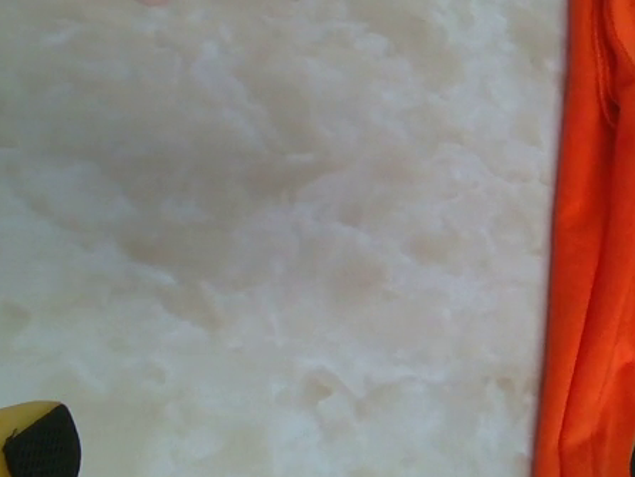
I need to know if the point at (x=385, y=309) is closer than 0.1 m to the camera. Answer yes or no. No
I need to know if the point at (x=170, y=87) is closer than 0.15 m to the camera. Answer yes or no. No
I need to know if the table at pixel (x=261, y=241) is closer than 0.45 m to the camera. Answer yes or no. Yes
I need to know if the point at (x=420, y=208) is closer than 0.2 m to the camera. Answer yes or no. No
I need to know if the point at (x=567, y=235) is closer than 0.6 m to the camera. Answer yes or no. Yes
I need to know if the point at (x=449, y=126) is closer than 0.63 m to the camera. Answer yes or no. Yes
